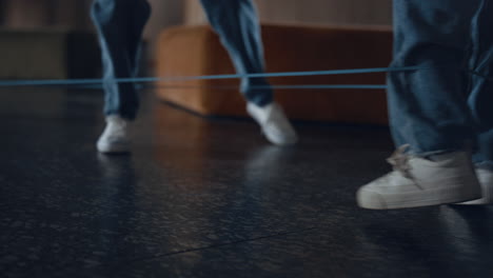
Give me the depth of the white sneaker at (421, 182). Answer: ~1.97 m
What does the sneaker sole at (416, 198) measure lengthwise? Answer: ~0.27 m
Longest visible extent of the white sneaker at (421, 182)? Answer: ~0.26 m
